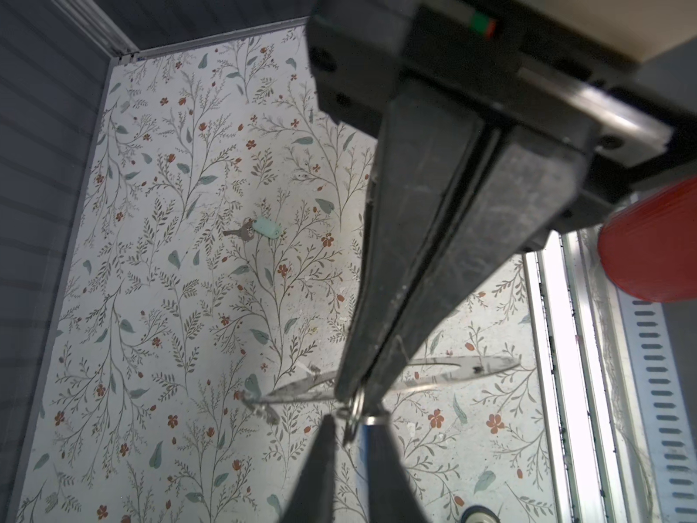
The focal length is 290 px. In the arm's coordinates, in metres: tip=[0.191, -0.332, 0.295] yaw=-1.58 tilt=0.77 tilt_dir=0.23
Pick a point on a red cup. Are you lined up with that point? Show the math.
Red cup: pixel (678, 226)
Where the gripper would land, going straight down: (399, 371)
Error right in the picture: about 0.245 m
Error up in the picture: about 0.114 m
Picture right, in the arm's axes = (cos(yaw), sin(yaw)) = (cos(-1.58), sin(-1.58)) = (-0.009, -1.000)
Picture up, in the arm's axes = (-sin(yaw), cos(yaw)) = (1.000, -0.009)
Move = error right * picture right + error up * picture up = 0.245 * (-0.009, -1.000) + 0.114 * (1.000, -0.009) = (0.112, -0.246) m
New position = tip + move = (0.191, -0.332) + (0.112, -0.246) = (0.303, -0.578) m
Length of the move = sqrt(0.112^2 + (-0.246)^2) = 0.270 m
Lined up (within 0.02 m)? 0.270 >= 0.02, so no
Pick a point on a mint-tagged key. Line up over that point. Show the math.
Mint-tagged key: pixel (264, 228)
Where the gripper would land, going straight down: (399, 371)
Error right in the picture: about -0.188 m
Error up in the picture: about 0.188 m
Picture right, in the arm's axes = (cos(yaw), sin(yaw)) = (cos(-1.58), sin(-1.58)) = (-0.009, -1.000)
Picture up, in the arm's axes = (-sin(yaw), cos(yaw)) = (1.000, -0.009)
Move = error right * picture right + error up * picture up = -0.188 * (-0.009, -1.000) + 0.188 * (1.000, -0.009) = (0.190, 0.186) m
New position = tip + move = (0.191, -0.332) + (0.190, 0.186) = (0.381, -0.146) m
Length of the move = sqrt(0.190^2 + 0.186^2) = 0.266 m
Already lined up (within 0.02 m)? 0.266 >= 0.02, so no
